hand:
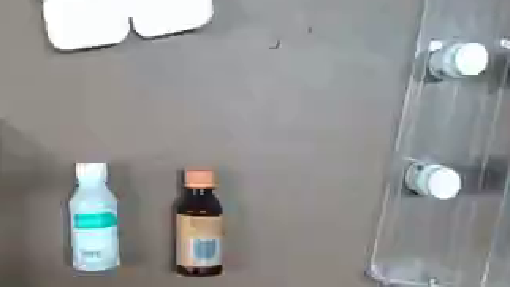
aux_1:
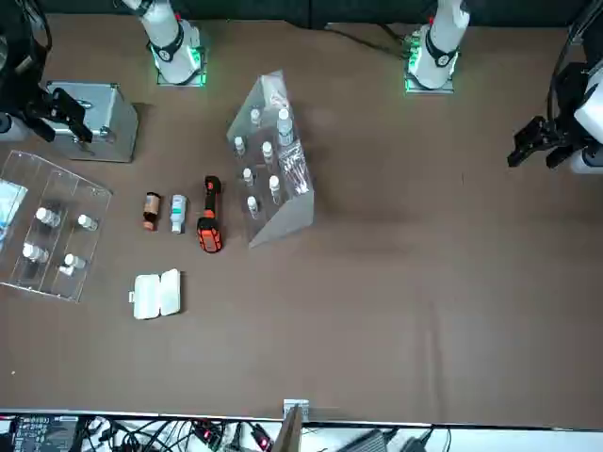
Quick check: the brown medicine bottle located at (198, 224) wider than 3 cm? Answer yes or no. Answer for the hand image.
yes
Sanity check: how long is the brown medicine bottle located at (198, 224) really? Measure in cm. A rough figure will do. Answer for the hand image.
~10 cm
